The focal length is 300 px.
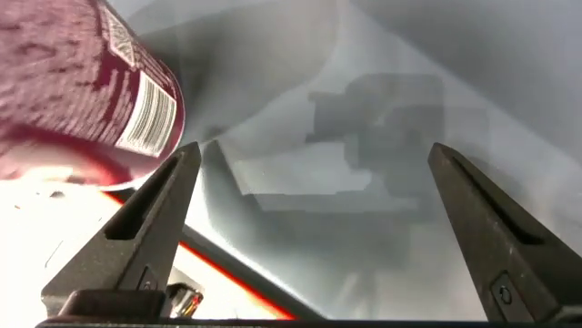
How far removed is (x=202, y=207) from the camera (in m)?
0.154

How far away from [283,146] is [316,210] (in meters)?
0.036

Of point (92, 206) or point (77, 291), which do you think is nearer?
point (77, 291)

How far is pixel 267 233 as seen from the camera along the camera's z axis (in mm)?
154

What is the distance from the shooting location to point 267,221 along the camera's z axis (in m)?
0.153

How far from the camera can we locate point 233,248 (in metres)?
0.154

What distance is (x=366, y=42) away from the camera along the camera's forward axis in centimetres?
14.8

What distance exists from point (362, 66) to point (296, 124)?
0.043 meters

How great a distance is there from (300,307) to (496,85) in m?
0.151

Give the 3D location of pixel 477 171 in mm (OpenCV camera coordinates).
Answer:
(63, 2, 101)

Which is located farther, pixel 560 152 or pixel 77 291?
pixel 560 152

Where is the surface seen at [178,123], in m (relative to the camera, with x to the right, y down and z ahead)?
(-0.054, -0.021, 0.144)

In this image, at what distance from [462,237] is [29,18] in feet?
0.435

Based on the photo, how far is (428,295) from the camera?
15.2 centimetres

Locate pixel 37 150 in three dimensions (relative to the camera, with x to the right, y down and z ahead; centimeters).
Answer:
(-6.7, -0.4, 7.9)

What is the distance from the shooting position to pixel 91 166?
10.5cm

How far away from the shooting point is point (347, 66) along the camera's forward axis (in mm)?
148

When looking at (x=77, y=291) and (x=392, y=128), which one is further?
(x=392, y=128)

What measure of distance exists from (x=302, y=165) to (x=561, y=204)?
13.0 centimetres

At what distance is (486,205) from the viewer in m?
0.088

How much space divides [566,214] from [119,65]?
0.207 metres
